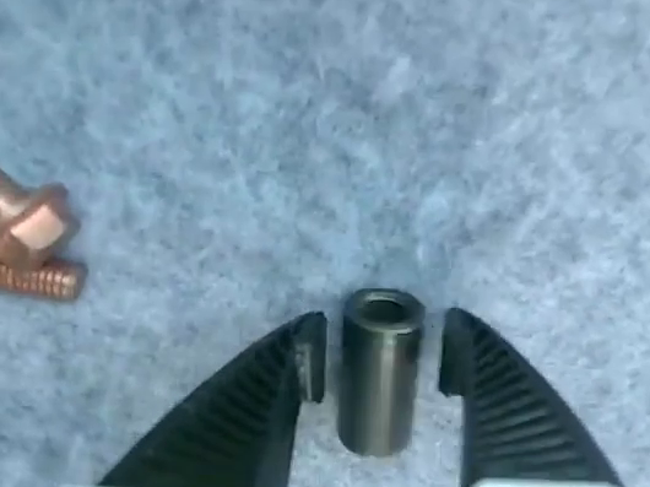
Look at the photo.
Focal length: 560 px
How wide is the dark sleeve at pixel column 380, row 384, for grasping purposes in millimeters? Digits only. Answer: 15
The dark sleeve at pixel column 380, row 384: how long in millimeters? Digits only. Answer: 34
